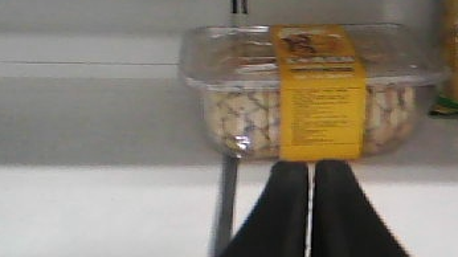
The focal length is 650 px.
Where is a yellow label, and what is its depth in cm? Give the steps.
Pixel: (322, 72)
Endpoints: (281, 94), (364, 89)
Apparent span = sqrt((364 - 281)^2 + (94 - 89)^2) = 83 px
Real span: about 6.9 cm
Distance = focal length * real span / apparent span = 650 * 6.9 / 83 = 54.0 cm
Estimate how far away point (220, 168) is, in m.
0.570
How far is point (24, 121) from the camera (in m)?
0.651
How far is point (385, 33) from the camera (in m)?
0.661
